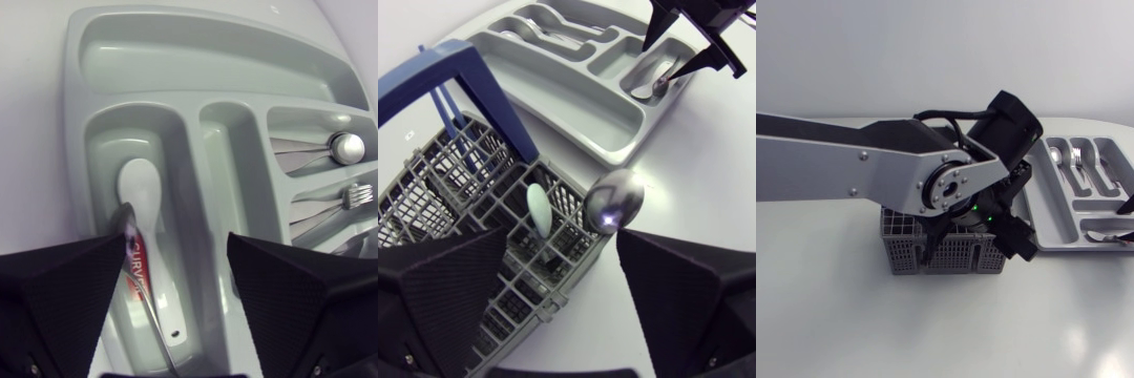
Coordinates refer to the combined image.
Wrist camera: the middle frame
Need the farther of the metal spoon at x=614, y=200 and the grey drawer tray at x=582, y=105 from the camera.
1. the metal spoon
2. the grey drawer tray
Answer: 2. the grey drawer tray
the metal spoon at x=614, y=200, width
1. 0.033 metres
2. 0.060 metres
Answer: 1. 0.033 metres
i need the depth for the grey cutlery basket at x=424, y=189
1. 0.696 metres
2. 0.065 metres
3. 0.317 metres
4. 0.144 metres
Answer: 4. 0.144 metres
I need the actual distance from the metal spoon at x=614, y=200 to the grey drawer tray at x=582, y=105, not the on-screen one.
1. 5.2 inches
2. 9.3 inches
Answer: 2. 9.3 inches
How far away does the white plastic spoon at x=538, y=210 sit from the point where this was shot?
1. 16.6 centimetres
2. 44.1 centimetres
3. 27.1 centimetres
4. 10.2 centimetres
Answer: 4. 10.2 centimetres
